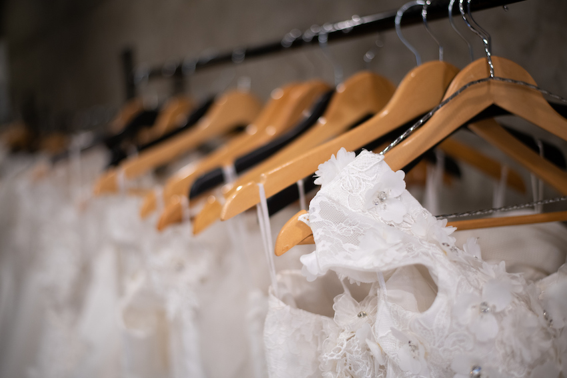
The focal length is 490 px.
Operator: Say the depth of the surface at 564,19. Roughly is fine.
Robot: 62 cm.
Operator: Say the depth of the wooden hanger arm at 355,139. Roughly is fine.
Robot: 49 cm.
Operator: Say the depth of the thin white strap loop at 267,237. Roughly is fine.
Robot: 50 cm.
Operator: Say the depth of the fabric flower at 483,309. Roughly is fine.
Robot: 40 cm.
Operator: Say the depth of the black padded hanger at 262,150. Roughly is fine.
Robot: 60 cm.
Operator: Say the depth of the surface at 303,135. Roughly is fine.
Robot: 60 cm.
